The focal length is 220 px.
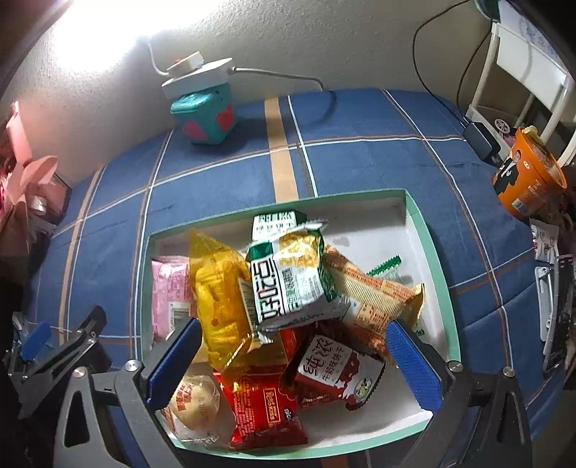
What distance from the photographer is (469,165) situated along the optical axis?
246 mm

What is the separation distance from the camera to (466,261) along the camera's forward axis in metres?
0.20

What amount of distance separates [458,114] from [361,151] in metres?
0.31

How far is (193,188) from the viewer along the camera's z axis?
0.27 metres

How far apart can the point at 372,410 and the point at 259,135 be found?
1.222 ft

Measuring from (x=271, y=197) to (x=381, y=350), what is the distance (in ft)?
0.64

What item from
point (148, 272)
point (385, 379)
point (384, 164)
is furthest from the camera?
point (384, 164)

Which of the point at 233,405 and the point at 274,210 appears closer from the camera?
the point at 233,405

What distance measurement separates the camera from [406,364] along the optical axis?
8.1 centimetres

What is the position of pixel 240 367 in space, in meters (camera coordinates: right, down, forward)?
(-0.036, 0.081, 0.141)

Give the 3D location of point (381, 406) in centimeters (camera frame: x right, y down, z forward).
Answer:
(8.2, 14.0, 15.5)

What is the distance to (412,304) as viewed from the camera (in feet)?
0.46

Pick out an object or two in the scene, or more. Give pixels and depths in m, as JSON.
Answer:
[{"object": "wrapped bun", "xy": [196, 403], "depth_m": 0.133}, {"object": "red packet", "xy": [266, 410], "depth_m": 0.134}, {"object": "orange-tan packet", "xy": [374, 299], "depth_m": 0.141}]

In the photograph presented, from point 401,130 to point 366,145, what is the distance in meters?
0.08

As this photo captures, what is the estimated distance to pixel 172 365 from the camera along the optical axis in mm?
72

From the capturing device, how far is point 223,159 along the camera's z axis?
28.8cm

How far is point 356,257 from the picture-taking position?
8.35 inches

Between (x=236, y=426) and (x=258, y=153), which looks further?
(x=258, y=153)
